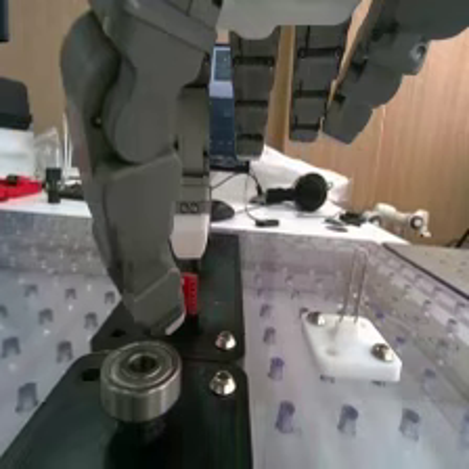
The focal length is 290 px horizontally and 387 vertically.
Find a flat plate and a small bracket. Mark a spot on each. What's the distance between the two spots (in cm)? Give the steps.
Flat plate: pixel (199, 430), depth ≈ 8.9 cm
Small bracket: pixel (352, 352), depth ≈ 13.3 cm
Offset across the image ≈ 6.6 cm
Depth offset = 13.3 - 8.9 = 4.4 cm
Distance = √(offset across the image² + depth offset²) = √(6.6² + 4.4²) = 7.9 cm
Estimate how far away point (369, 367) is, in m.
0.128
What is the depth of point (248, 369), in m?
0.130
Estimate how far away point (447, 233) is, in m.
2.734
